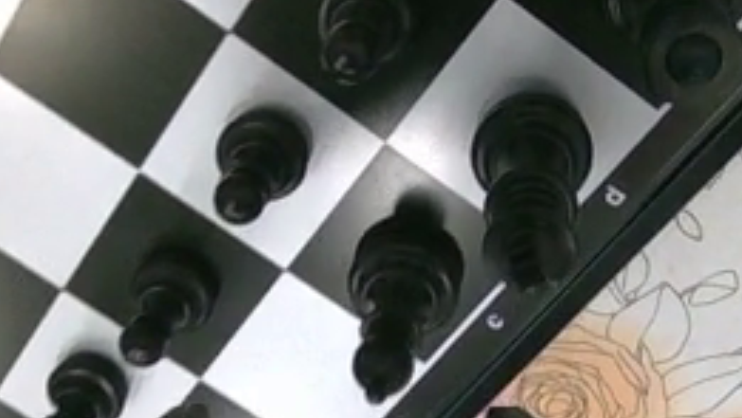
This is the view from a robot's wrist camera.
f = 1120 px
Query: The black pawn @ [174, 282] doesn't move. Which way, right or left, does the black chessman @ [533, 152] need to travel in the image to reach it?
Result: left
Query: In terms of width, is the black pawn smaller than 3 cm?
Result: yes
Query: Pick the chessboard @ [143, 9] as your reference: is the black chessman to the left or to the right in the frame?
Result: right
